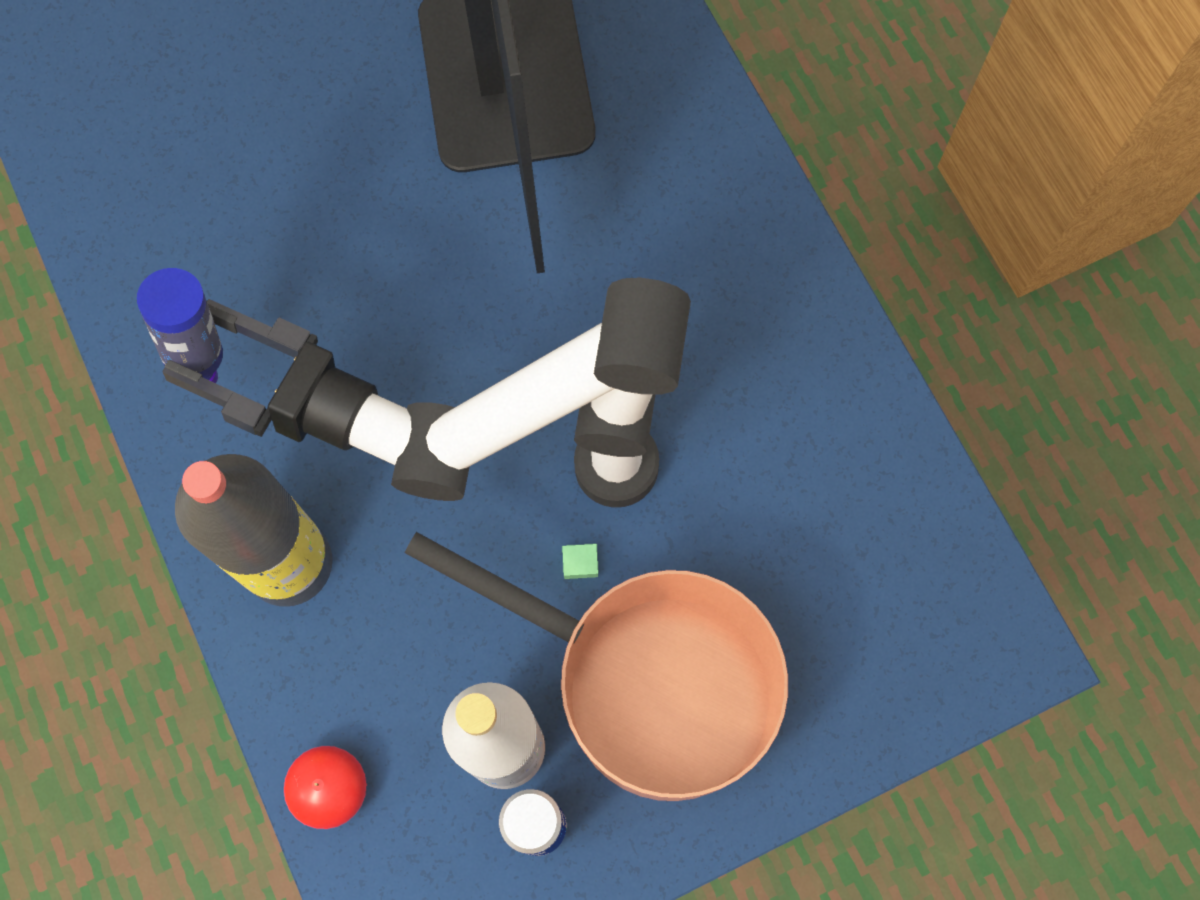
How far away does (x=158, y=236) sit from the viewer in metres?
1.540

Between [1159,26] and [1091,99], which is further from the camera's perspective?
[1091,99]

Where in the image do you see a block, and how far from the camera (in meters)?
[580, 561], 1.418 meters

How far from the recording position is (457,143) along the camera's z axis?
1556 millimetres

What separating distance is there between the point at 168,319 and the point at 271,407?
0.364ft

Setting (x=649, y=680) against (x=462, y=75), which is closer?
(x=649, y=680)

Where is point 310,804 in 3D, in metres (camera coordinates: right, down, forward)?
(-0.260, 0.318, 1.309)

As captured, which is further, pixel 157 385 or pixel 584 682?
pixel 157 385

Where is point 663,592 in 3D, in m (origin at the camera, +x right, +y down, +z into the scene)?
(0.060, 0.136, 1.388)

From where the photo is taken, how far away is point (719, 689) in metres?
1.395

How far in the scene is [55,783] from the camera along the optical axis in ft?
7.553

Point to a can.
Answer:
[532, 823]

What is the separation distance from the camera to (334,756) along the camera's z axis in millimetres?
1328

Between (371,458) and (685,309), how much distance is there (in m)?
0.491

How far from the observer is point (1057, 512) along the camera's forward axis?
2.407 metres

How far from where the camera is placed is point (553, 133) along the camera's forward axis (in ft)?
5.110

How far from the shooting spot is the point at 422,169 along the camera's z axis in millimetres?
1558

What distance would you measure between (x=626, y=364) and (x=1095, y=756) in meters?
1.548

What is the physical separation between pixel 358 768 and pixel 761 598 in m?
0.416
